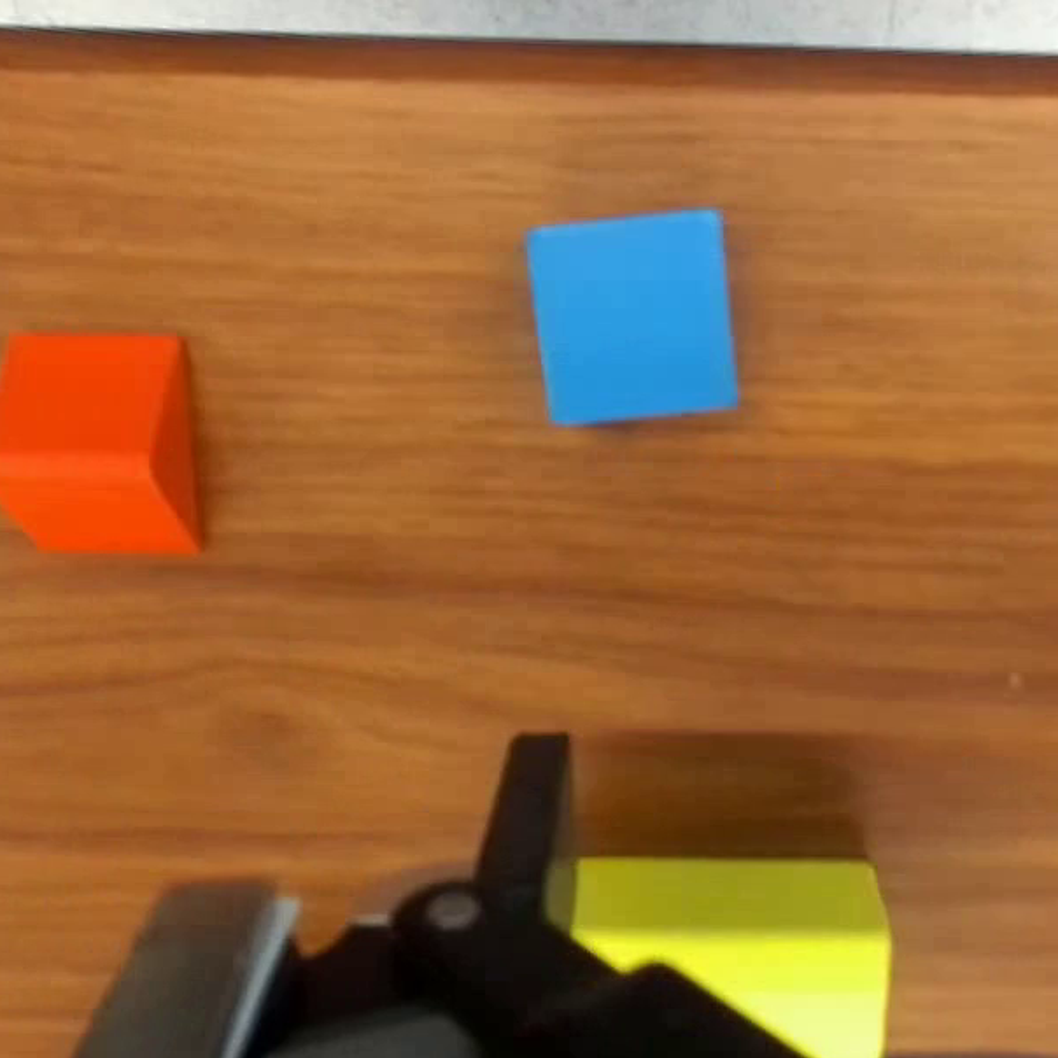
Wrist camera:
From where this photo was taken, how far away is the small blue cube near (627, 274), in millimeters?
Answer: approximately 195mm
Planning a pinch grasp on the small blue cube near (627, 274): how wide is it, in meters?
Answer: approximately 0.030m
